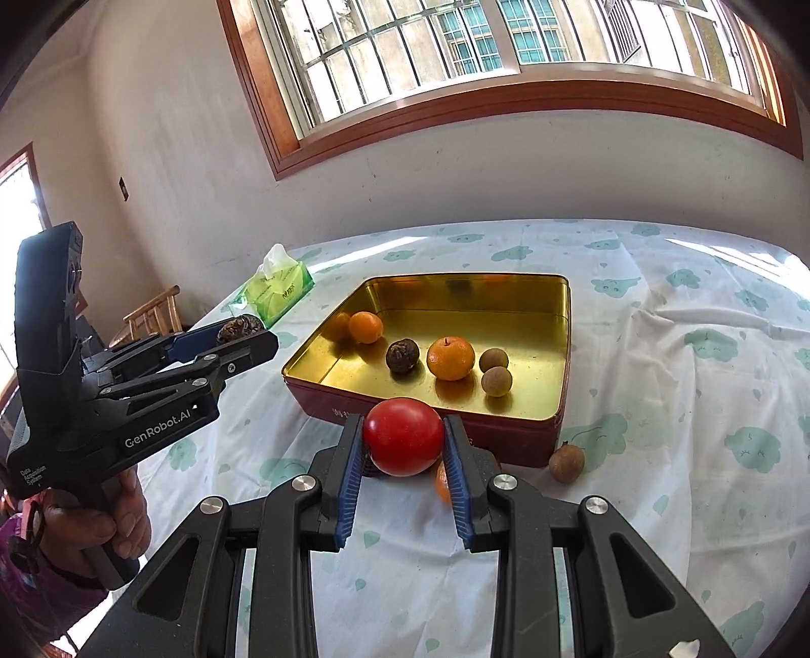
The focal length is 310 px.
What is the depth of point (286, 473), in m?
0.237
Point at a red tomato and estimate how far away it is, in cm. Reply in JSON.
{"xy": [404, 437], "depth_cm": 10.4}
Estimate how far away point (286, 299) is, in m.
0.486
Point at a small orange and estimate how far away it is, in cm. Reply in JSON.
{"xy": [366, 327], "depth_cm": 33.7}
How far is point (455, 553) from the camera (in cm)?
15.4
